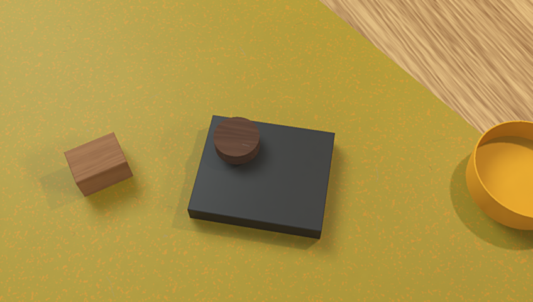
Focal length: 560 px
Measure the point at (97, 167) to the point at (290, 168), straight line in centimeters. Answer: ~13.7cm
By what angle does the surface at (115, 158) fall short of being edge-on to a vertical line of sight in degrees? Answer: ~90°
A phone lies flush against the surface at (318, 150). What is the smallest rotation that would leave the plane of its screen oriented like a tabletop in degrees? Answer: ~0°
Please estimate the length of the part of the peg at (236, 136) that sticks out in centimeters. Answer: ~1.2cm
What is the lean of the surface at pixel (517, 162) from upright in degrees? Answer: ~90°
